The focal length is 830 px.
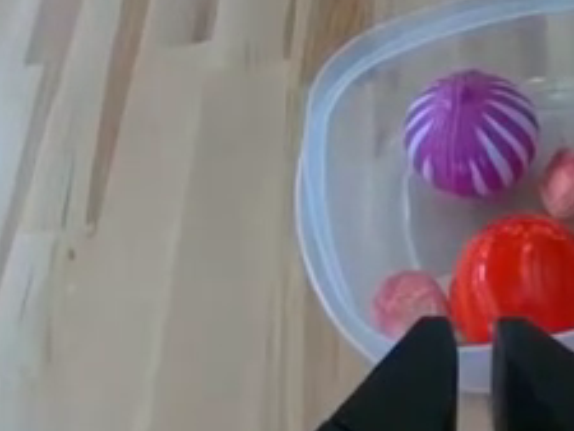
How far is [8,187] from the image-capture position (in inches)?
17.55

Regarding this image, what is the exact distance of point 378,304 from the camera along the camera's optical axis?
33.7 centimetres

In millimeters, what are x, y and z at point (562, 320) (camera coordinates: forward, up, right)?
(275, -36, 96)

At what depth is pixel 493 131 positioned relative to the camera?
32.5 centimetres

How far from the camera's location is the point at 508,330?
3.91 inches

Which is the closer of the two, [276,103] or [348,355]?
[348,355]

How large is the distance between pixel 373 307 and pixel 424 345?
0.25 m

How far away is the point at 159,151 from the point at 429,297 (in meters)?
0.17

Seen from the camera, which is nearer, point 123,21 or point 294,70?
point 294,70

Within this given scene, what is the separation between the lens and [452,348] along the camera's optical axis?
0.308ft

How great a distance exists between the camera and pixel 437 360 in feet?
0.29

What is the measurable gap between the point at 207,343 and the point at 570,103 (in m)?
0.19

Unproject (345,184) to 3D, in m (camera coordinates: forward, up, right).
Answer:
(0.379, 0.014, 0.028)

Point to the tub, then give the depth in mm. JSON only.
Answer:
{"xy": [529, 167], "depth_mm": 350}

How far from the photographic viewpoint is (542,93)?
1.223 ft

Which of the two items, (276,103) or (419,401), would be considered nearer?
(419,401)

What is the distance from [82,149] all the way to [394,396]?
387 mm

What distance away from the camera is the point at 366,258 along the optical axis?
354 mm
